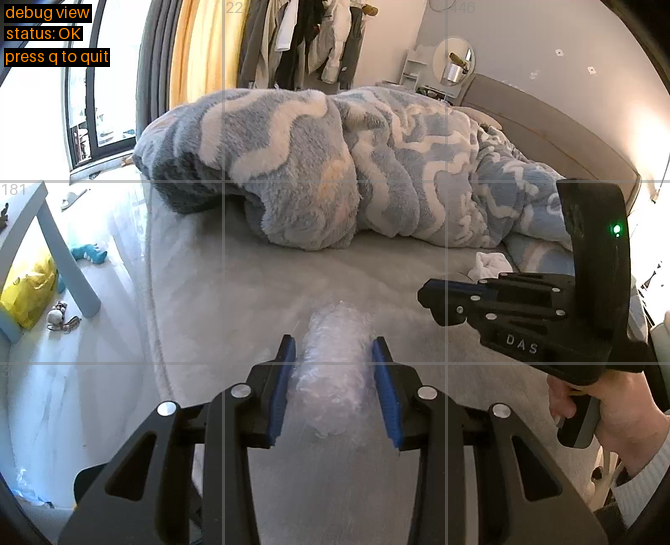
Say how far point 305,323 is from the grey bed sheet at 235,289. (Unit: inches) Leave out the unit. 2.6
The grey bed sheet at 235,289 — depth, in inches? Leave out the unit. 8.0
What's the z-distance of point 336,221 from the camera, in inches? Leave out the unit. 9.2
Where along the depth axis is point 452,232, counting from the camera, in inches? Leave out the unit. 12.5
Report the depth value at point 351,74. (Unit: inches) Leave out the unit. 57.5
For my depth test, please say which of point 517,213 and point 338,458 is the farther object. point 517,213
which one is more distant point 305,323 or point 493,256 point 493,256
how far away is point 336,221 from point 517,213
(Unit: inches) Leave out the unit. 12.9
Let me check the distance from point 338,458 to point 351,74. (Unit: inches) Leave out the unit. 82.3
